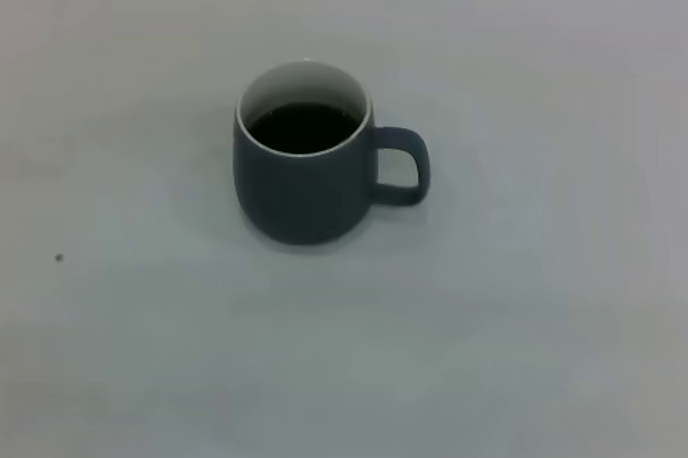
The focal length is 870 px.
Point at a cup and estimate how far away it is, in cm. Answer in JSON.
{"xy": [306, 184], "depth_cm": 51.2}
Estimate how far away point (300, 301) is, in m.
0.544
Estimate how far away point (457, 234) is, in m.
0.567
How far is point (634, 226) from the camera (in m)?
0.568
